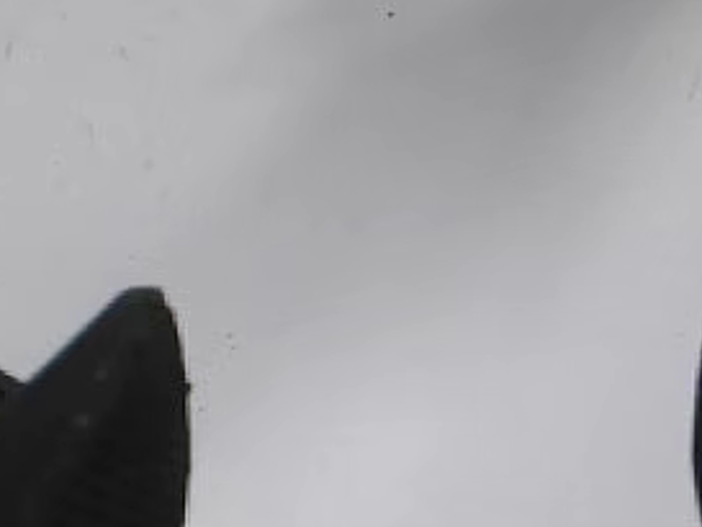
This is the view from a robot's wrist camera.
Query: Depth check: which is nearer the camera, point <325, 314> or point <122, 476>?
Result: point <122, 476>
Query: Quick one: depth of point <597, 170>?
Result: approx. 40.3 centimetres
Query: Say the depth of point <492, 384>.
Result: approx. 36.4 centimetres
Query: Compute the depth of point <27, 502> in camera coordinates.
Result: approx. 8.5 centimetres
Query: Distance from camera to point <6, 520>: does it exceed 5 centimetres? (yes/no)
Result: yes
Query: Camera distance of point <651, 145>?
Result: approx. 40.9 centimetres
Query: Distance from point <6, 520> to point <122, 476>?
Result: approx. 2.0 centimetres
